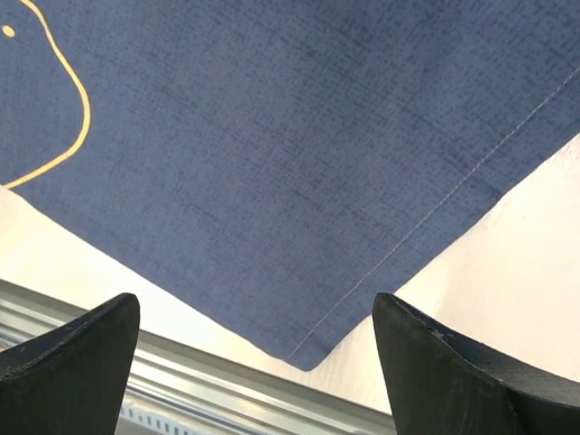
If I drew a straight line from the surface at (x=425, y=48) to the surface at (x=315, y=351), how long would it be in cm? 21.3
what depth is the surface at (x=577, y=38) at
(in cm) 18.4
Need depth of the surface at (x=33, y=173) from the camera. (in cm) 31.0
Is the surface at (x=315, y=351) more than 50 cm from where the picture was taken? No
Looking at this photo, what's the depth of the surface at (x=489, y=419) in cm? 7.4
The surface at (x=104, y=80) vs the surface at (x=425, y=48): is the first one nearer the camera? No
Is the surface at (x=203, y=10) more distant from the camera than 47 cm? No
